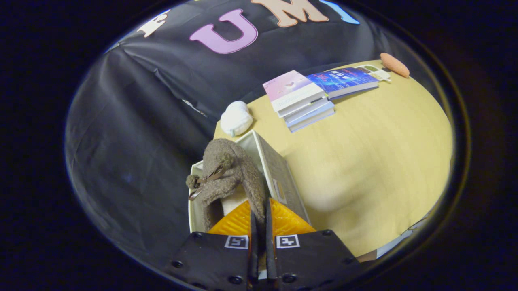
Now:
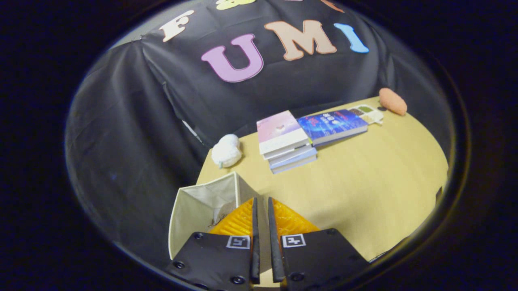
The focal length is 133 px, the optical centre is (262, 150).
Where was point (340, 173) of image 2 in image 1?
[361, 126]
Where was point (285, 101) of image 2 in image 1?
[287, 64]
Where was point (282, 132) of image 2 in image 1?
[294, 89]
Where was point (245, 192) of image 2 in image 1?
[268, 152]
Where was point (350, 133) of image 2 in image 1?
[363, 88]
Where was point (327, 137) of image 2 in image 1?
[342, 90]
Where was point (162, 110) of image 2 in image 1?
[160, 94]
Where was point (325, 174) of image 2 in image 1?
[347, 128]
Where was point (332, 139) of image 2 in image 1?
[346, 93]
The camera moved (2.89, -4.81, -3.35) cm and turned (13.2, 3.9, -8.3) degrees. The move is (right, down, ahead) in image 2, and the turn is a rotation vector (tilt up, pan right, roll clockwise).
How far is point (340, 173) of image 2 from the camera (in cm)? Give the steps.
In image 1: (361, 126)
Lens distortion: too large to triangulate
Estimated depth ~ 36.5 cm
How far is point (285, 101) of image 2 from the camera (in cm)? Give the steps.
In image 1: (287, 64)
Lens distortion: too large to triangulate
Estimated depth ~ 75.7 cm
